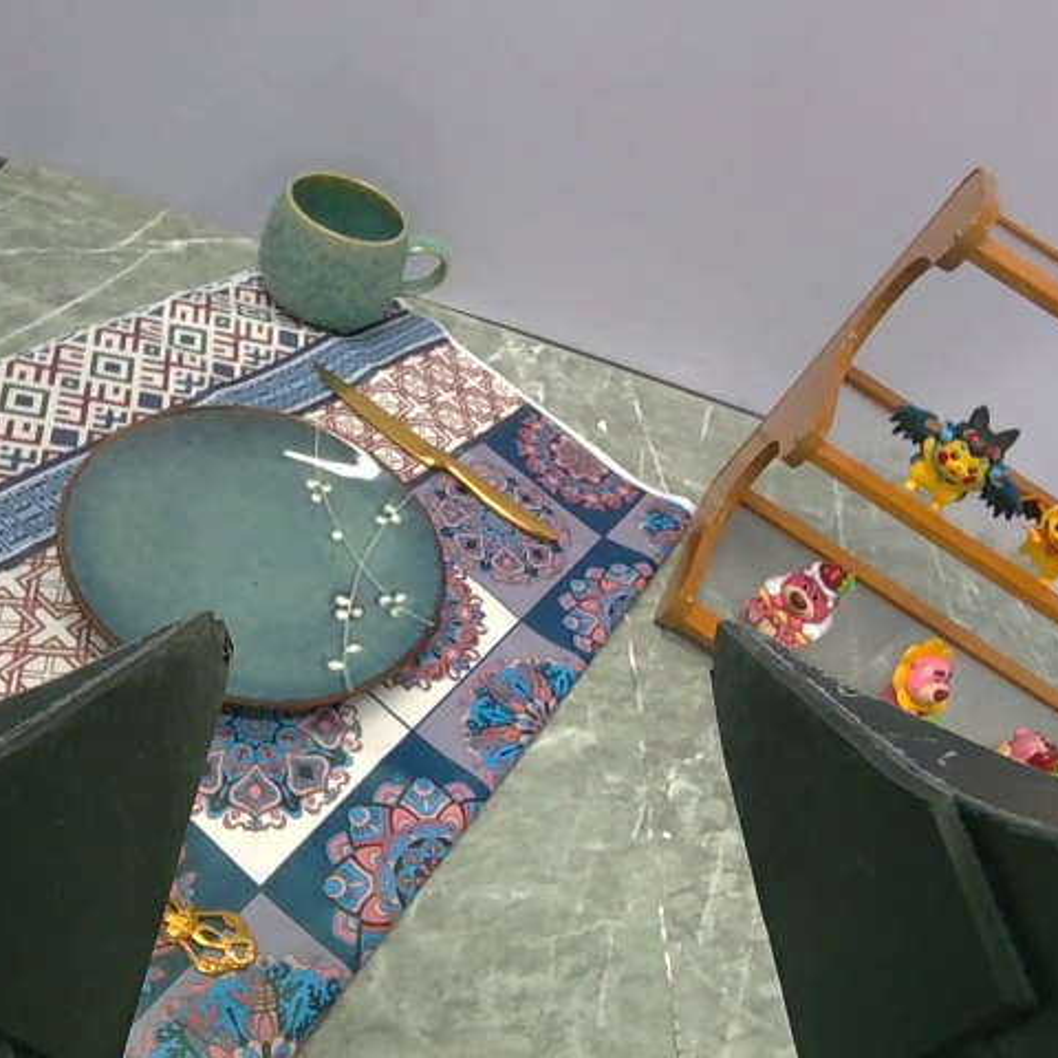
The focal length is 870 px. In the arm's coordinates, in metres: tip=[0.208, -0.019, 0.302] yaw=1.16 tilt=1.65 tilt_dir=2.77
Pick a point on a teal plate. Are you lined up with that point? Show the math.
Teal plate: at (247, 516)
Where the gripper would land if it went straight down: (194, 1049)
Offset right in the image ≈ -0.041 m (as if seen from straight overhead; perspective puts the point's pixel right of the landing spot)
Offset up in the image ≈ 0.272 m
Image right, in the arm's axes = (cos(yaw), sin(yaw)) = (cos(1.16), sin(1.16)) = (0.399, 0.917)
Image up, in the arm's axes = (-sin(yaw), cos(yaw)) = (-0.917, 0.399)
Move = offset right · image right + offset up · image up = -0.041 · (0.399, 0.917) + 0.272 · (-0.917, 0.399) = (-0.266, 0.071) m
New position = tip + move = (0.208, -0.019) + (-0.266, 0.071) = (-0.058, 0.052) m
Length of the move = √((-0.266)² + 0.071²) = 0.275 m
Lined up (within 0.02 m)? 0.275 ≥ 0.02, so no
